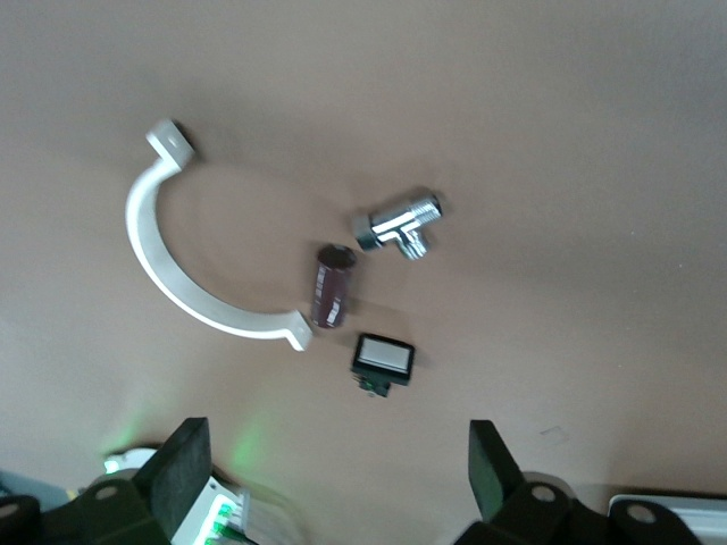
Which direction, left or right as seen in the image, should the white curved clamp be nudged to get it farther from the chrome fitting? -> Left.
If this photo were placed immediately to the right of another photo, would the white curved clamp be closer to the join than to this photo's outer edge? -> Yes.
